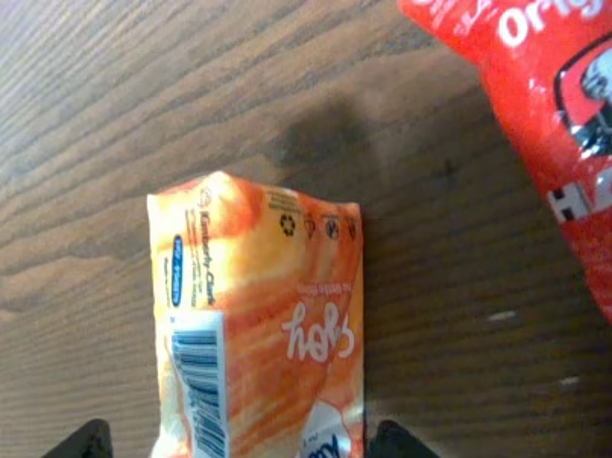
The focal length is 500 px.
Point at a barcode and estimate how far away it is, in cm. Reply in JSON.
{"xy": [196, 355], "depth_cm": 9.5}
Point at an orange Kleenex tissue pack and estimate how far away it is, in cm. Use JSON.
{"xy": [257, 247], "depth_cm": 9.2}
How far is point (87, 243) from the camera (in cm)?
21.0
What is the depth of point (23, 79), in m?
0.249
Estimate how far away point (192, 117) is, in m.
0.170
